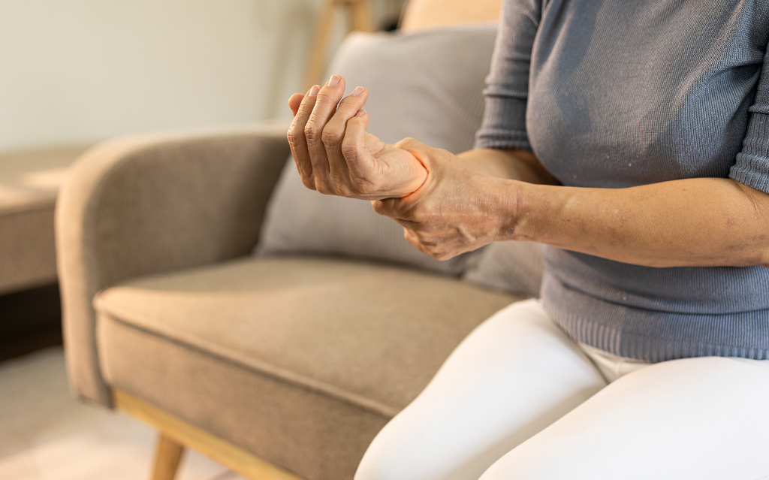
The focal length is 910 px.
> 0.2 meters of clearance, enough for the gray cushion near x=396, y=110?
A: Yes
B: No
B
